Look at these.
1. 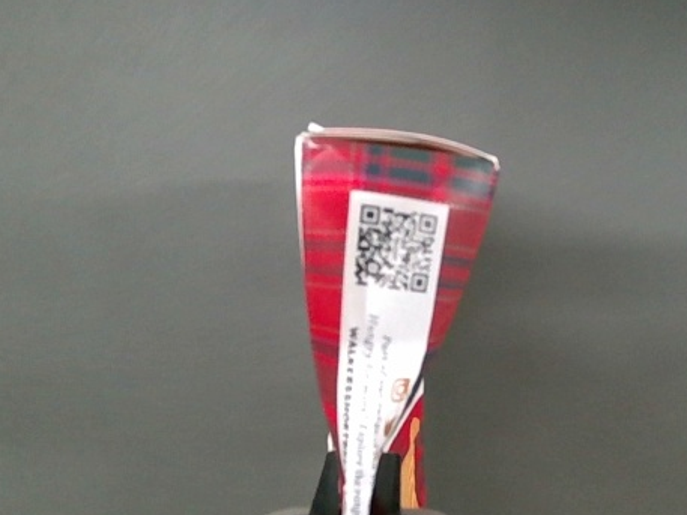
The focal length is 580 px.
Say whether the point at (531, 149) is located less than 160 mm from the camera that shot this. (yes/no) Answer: No
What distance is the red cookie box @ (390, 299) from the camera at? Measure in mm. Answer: It's roughly 119 mm from the lens.
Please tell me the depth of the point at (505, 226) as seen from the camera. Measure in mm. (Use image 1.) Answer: About 297 mm from the camera.
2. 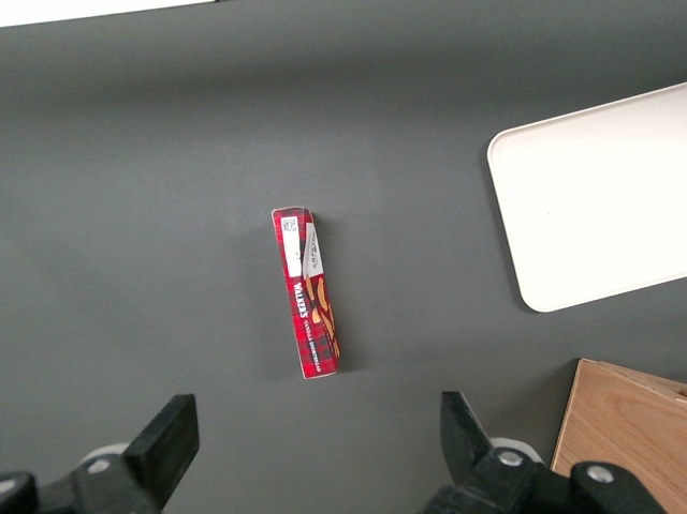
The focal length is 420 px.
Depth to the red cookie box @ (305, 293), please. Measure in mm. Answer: Its depth is about 506 mm.
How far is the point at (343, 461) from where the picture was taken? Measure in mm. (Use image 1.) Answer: 120 mm from the camera.
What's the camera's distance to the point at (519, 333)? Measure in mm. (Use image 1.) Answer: About 306 mm from the camera.
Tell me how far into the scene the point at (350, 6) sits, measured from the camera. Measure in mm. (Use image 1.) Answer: I'd estimate 284 mm.
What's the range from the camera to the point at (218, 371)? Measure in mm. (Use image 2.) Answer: About 614 mm from the camera.
